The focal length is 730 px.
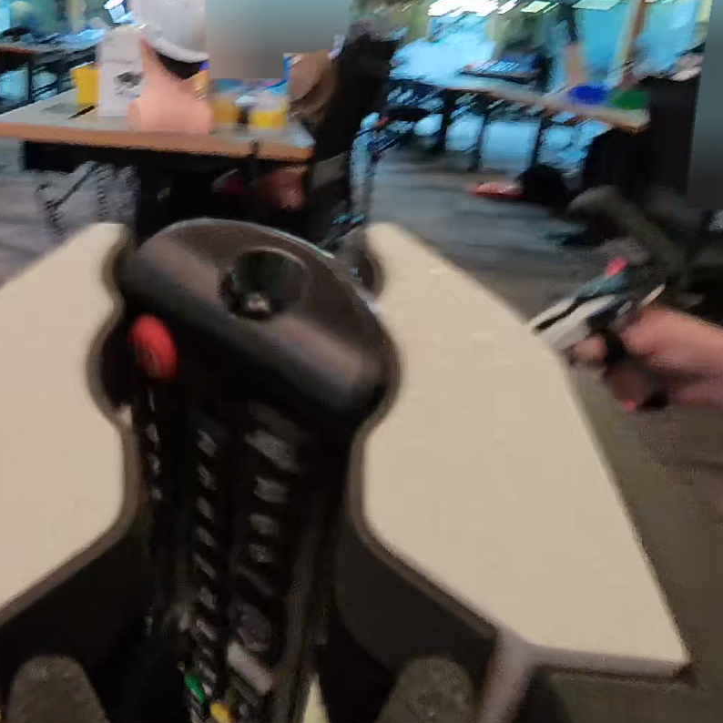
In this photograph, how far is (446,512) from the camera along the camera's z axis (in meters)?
0.077

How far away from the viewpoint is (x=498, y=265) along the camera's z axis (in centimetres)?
385.6

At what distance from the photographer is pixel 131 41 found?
1710mm

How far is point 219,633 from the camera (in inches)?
4.48

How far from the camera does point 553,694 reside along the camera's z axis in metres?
0.066

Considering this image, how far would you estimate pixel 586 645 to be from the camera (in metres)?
0.069

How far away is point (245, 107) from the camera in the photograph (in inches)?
68.51

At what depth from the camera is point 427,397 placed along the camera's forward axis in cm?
9.0
